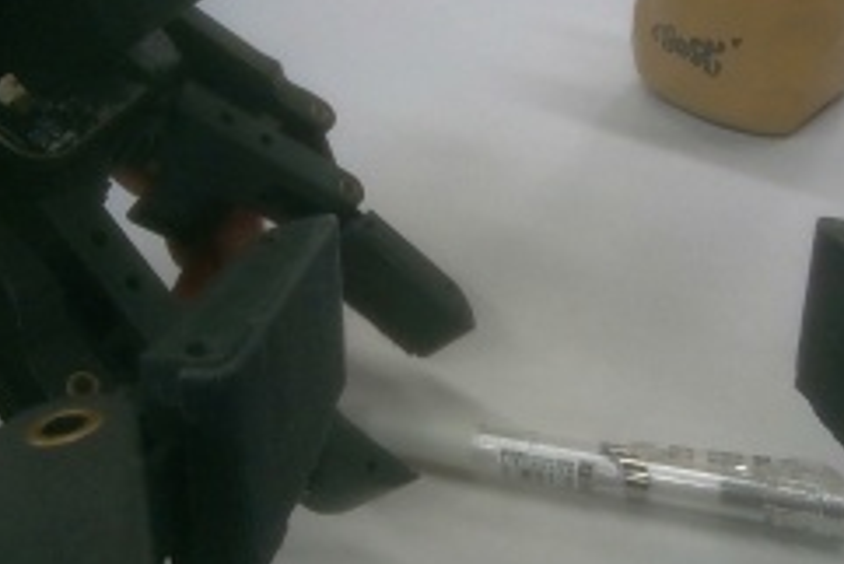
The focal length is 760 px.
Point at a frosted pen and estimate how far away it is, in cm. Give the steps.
Location: (786, 492)
Edge pixels: (681, 507), (692, 448)
Apparent size = sqrt((692 - 681)^2 + (507 - 448)^2) = 60 px
Actual size ≈ 1.3 cm
Distance from the camera = focal length * actual size / apparent size = 760 * 1.3 / 60 = 16.5 cm
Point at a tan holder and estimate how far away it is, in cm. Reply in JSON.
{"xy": [747, 8], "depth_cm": 24.5}
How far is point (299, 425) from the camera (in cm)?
8.1
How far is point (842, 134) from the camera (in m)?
0.271
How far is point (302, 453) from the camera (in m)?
0.082
